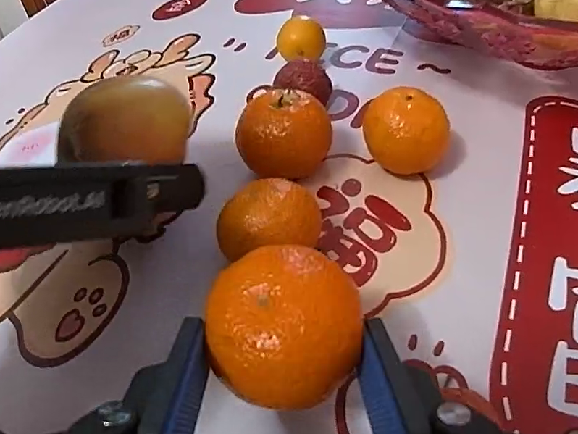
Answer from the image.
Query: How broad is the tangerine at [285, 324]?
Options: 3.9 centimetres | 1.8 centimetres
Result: 3.9 centimetres
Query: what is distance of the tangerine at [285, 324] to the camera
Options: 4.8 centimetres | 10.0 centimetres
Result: 10.0 centimetres
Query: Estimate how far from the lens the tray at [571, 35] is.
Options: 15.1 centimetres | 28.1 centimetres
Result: 15.1 centimetres
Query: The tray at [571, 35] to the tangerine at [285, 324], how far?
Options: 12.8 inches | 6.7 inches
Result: 6.7 inches
